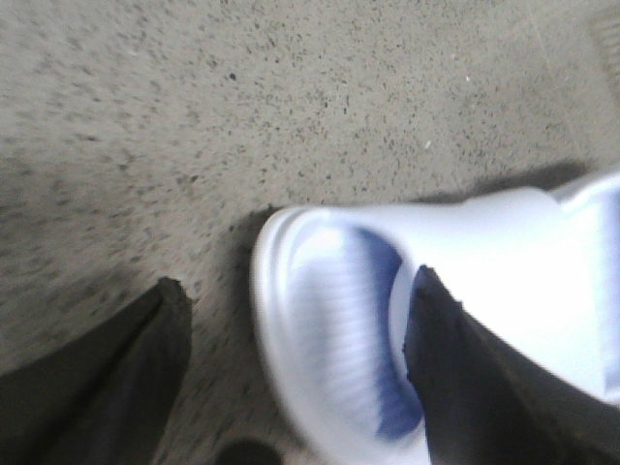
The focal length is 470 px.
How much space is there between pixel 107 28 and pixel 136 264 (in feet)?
0.264

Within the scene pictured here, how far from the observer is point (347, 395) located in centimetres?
14.5

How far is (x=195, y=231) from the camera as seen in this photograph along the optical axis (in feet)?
0.524

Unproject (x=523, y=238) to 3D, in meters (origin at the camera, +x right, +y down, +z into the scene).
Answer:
(0.080, 0.010, 0.179)

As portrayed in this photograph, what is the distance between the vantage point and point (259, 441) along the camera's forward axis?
15.3 centimetres

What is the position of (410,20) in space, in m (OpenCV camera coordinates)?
(0.054, -0.104, 0.261)

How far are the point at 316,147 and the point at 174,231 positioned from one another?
0.072 meters

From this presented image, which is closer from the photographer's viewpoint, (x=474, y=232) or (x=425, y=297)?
(x=425, y=297)

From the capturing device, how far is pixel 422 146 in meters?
0.239

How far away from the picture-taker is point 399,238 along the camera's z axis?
153mm

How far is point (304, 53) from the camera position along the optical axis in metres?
0.210

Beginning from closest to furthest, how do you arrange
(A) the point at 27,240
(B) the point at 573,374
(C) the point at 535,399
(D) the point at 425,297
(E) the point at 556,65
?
1. (C) the point at 535,399
2. (D) the point at 425,297
3. (A) the point at 27,240
4. (B) the point at 573,374
5. (E) the point at 556,65

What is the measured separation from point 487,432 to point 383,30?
21.0 cm

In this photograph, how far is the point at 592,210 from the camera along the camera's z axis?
25.4 centimetres

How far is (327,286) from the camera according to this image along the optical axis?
0.152m

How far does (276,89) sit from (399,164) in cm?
6.9

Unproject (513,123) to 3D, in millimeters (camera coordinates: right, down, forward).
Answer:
(124, -54, 293)

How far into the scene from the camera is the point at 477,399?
0.280 ft

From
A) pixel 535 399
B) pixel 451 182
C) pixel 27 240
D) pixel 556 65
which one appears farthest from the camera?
pixel 556 65

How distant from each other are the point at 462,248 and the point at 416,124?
97mm

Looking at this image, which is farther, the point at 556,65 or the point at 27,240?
the point at 556,65

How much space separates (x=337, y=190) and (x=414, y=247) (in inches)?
2.18

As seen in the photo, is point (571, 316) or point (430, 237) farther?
point (571, 316)
